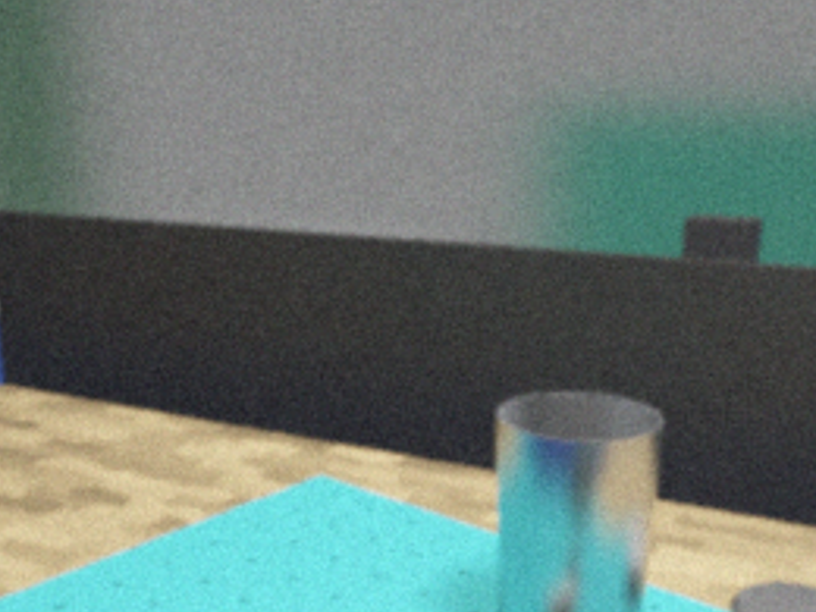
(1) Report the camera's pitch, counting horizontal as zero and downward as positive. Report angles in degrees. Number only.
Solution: 11
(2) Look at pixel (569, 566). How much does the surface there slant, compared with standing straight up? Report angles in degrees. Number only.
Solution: 2
